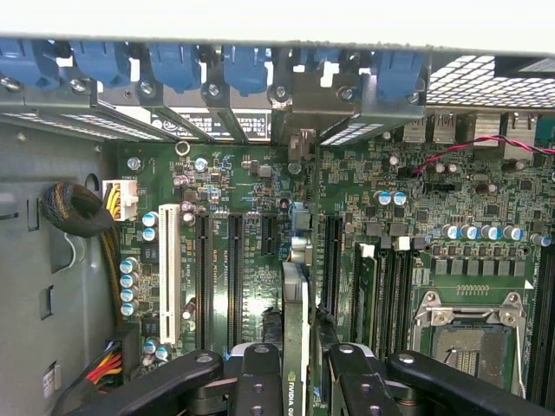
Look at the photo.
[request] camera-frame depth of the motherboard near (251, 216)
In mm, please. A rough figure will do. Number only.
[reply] 217
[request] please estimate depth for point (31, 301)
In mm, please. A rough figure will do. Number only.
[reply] 150
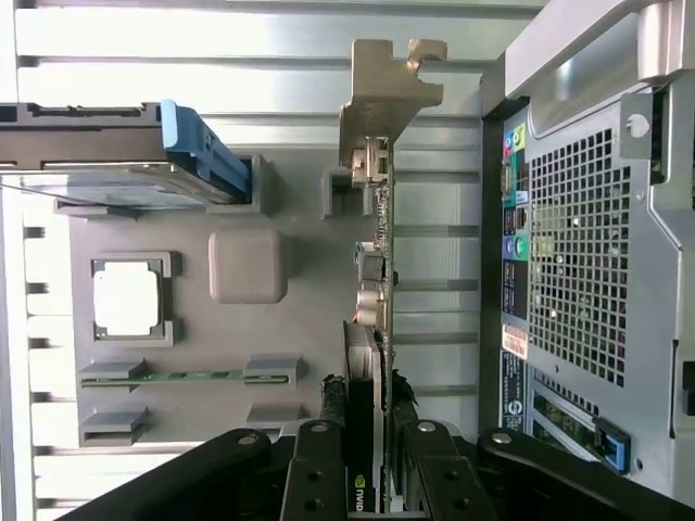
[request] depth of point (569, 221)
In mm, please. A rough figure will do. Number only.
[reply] 220
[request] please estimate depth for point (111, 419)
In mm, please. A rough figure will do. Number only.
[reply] 291
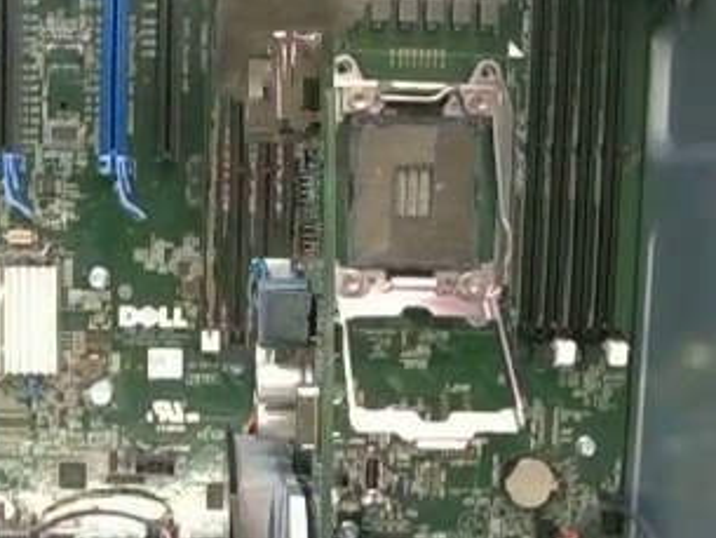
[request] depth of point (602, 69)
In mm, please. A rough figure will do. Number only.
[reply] 376
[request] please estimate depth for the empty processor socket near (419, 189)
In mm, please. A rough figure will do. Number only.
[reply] 366
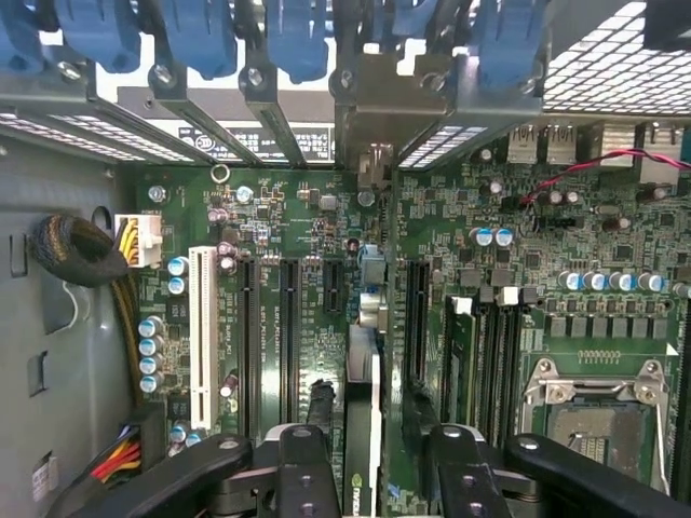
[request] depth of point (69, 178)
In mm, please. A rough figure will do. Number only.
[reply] 163
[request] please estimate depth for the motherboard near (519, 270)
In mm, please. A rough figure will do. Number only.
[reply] 209
